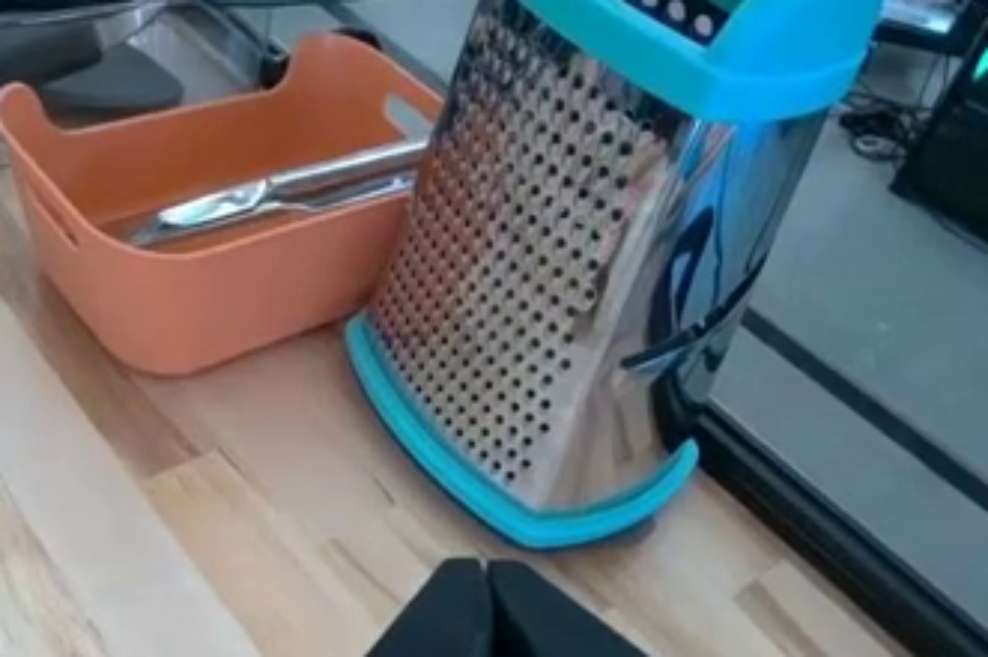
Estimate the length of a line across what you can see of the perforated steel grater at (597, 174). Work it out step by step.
True size ≈ 12.5 cm
Opposite edges: (440, 116), (770, 239)
Apparent size = √((770 - 440)² + (239 - 116)²) = 352 px
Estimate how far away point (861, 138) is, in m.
2.838
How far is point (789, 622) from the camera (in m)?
0.404
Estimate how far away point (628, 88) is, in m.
0.289
